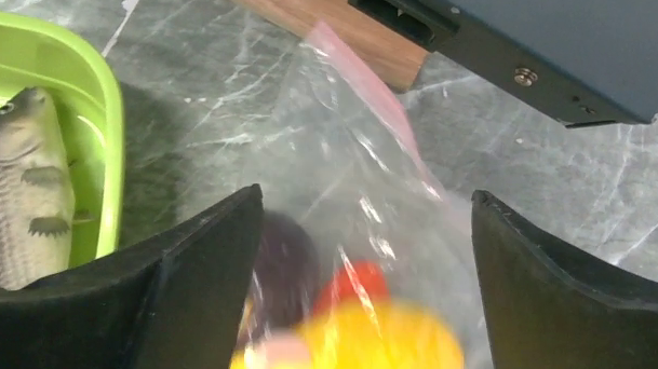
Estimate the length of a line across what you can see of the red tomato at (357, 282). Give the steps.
Actual size ≈ 4.6 cm
Edges: (322, 291), (384, 276)
Size in the image = √((384 − 322)² + (291 − 276)²) = 64 px
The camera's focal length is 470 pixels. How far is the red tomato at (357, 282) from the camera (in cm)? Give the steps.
Depth = focal length × actual size ÷ size in the image = 470 × 4.6 ÷ 64 = 33.8 cm
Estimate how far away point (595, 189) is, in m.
0.410
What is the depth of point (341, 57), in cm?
37.7
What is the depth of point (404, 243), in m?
0.355
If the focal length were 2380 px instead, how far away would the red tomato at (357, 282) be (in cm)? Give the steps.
Depth = focal length × actual size ÷ size in the image = 2380 × 4.6 ÷ 64 = 171.1 cm
